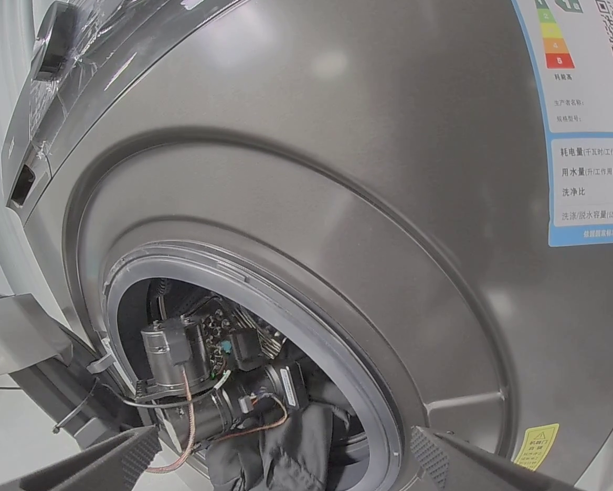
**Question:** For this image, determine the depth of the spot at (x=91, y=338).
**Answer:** 29.1 cm

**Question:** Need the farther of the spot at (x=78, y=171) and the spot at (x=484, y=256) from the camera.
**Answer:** The spot at (x=78, y=171)

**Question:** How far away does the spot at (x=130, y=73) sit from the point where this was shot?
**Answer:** 11.7 cm

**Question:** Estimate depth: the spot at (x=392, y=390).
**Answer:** 13.8 cm

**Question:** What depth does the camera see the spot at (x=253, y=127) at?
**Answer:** 11.1 cm

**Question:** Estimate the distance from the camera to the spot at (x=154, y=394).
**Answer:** 19.3 cm

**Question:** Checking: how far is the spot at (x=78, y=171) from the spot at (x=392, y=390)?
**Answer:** 26.3 cm

